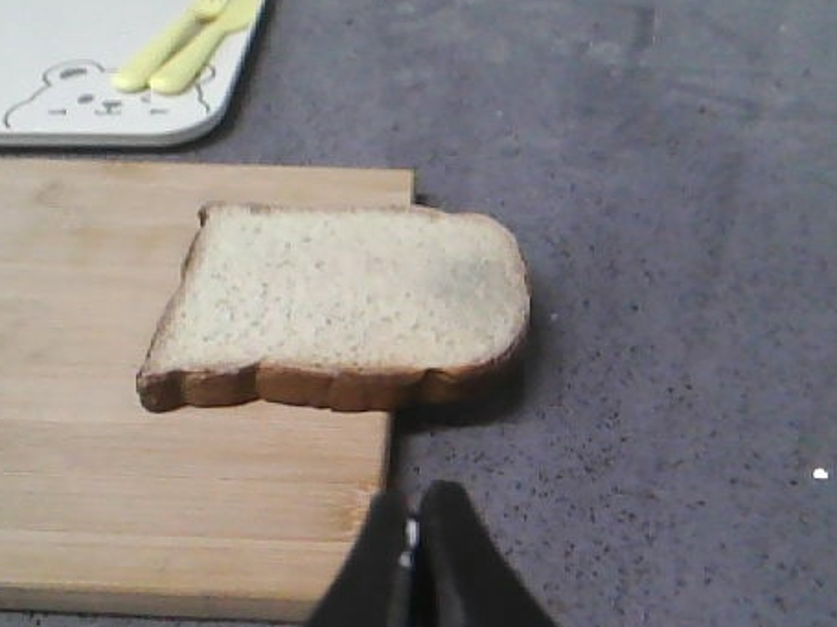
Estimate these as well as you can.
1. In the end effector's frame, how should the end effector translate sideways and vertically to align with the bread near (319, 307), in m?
The gripper should go 0.039 m left and 0.047 m down.
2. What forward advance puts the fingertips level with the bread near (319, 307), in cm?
It's 21.9 cm.
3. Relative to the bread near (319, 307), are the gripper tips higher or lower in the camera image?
In the camera image, the gripper tips appear lower than the bread near (319, 307).
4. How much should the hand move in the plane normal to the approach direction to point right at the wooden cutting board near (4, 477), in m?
You'd move 0.138 m left and 0.086 m down.
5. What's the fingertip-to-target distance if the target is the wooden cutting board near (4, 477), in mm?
It measures 230 mm.
